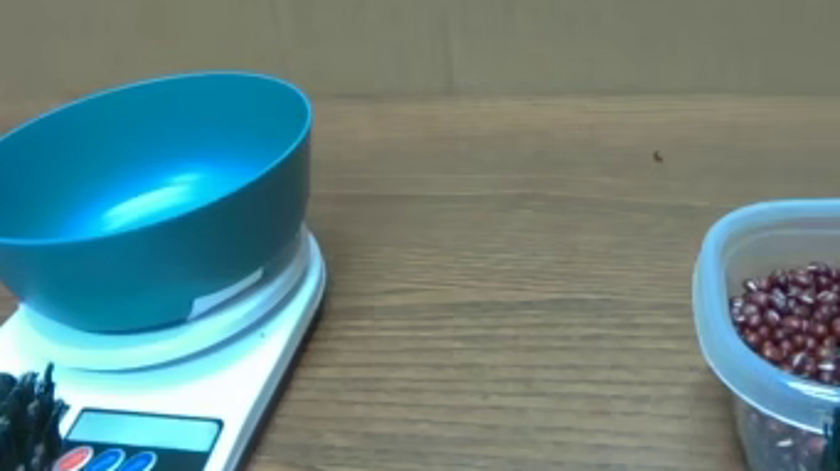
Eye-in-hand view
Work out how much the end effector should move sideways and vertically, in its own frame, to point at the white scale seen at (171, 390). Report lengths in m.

Left 0.119 meters, down 0.173 meters

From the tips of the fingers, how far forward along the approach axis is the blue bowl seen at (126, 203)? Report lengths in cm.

Around 31.0 centimeters

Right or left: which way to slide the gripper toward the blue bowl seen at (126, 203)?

Left

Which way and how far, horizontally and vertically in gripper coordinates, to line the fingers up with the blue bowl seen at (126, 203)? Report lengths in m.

Left 0.179 meters, down 0.152 meters

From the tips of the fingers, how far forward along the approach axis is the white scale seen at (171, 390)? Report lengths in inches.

Around 7.5 inches

